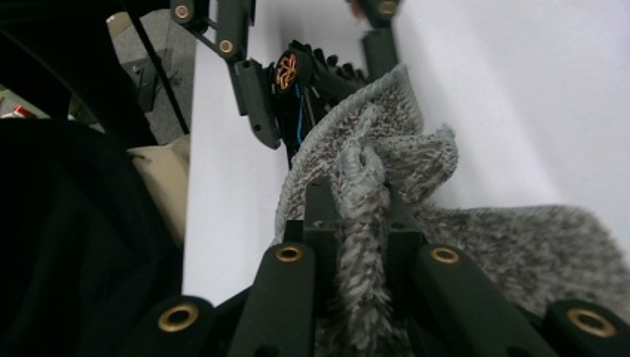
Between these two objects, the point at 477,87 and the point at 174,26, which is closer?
the point at 477,87

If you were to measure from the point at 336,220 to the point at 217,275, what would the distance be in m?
0.12

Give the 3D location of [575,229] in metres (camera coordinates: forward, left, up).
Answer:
(0.099, -0.080, -0.016)

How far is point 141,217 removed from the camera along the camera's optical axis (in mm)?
282

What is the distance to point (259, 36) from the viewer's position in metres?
0.27

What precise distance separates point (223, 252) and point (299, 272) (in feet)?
0.42

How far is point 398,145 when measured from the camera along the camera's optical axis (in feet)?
0.35

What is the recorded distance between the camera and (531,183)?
172mm

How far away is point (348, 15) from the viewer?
0.26 m

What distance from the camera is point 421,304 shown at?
0.224 feet

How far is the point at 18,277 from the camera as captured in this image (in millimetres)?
218

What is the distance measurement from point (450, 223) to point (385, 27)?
87mm

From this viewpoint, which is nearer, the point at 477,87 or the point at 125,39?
the point at 477,87

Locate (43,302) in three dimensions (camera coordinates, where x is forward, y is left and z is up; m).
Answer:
(0.221, 0.187, -0.086)

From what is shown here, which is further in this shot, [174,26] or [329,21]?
[174,26]

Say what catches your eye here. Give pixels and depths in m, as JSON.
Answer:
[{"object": "cloth", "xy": [520, 246], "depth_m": 0.099}]

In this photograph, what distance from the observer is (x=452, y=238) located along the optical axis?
10.9 centimetres

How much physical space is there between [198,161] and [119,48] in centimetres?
157.5
